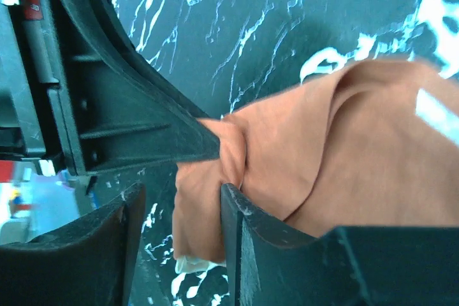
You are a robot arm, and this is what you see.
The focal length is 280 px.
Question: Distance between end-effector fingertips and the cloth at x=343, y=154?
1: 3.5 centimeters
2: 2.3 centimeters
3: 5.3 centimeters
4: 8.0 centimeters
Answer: 4

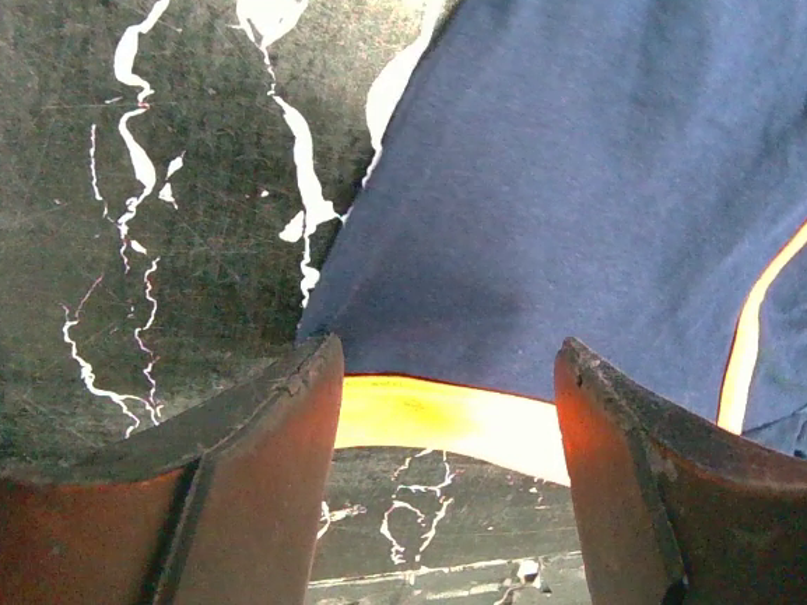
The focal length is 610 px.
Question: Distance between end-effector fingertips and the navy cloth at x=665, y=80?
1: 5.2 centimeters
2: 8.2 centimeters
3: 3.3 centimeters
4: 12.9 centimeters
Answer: 2

